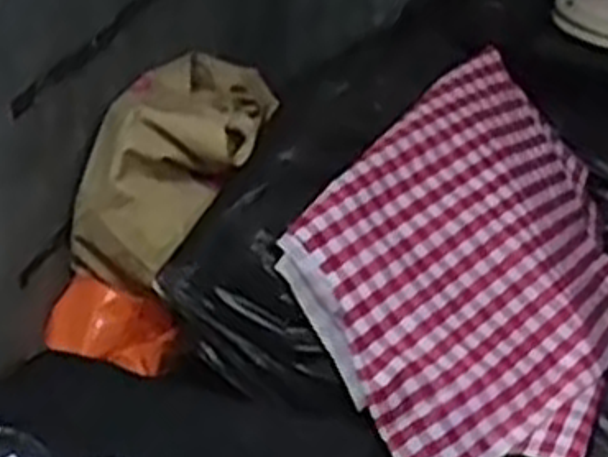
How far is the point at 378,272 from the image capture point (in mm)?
1052

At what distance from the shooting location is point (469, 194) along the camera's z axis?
1.17 metres

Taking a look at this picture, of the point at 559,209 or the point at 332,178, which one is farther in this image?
the point at 559,209

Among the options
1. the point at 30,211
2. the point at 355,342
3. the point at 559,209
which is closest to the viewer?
the point at 355,342

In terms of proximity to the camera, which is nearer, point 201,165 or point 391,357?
point 391,357

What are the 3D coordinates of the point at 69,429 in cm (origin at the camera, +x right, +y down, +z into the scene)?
(-23.0, 19.7, 112.5)

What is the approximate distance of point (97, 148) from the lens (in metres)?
1.19

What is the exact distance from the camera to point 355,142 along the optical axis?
1.11 metres

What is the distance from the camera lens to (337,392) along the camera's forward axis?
102.7 centimetres

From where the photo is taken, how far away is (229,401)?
3.537 ft

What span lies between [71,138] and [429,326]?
410mm

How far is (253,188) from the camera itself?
1.08 m

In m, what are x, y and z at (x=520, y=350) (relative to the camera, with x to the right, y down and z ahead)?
(0.202, 0.115, 1.085)

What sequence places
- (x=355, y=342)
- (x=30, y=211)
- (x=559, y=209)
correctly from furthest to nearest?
1. (x=559, y=209)
2. (x=30, y=211)
3. (x=355, y=342)

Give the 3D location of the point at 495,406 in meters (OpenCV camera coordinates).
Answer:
(0.175, 0.163, 1.056)

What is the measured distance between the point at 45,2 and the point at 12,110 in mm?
103

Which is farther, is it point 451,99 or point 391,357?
point 451,99

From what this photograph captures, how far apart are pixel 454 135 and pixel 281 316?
297mm

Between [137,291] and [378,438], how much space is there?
321 mm

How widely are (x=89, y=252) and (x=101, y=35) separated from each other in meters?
0.23

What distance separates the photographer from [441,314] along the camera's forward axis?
107.2 centimetres

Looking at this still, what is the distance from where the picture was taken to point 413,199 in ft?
3.67

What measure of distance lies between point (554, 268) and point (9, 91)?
560mm
